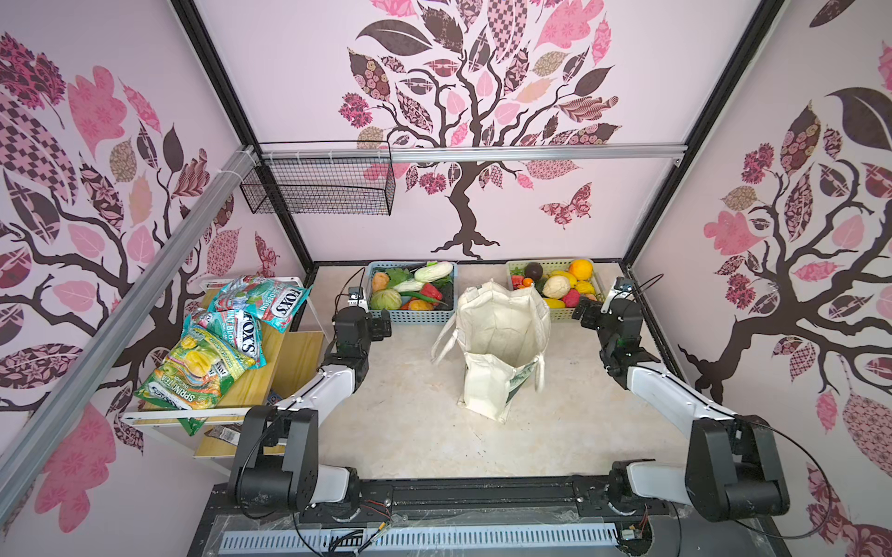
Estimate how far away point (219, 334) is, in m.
0.594
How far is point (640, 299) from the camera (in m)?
1.192
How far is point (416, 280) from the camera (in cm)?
107.9
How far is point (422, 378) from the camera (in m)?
0.955
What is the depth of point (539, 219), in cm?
115.8
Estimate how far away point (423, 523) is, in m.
0.731
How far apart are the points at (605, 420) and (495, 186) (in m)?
0.736
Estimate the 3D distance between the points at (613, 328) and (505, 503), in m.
0.463
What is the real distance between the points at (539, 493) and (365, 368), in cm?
49.7
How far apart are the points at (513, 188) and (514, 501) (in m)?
0.860
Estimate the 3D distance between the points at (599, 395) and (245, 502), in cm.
82.7
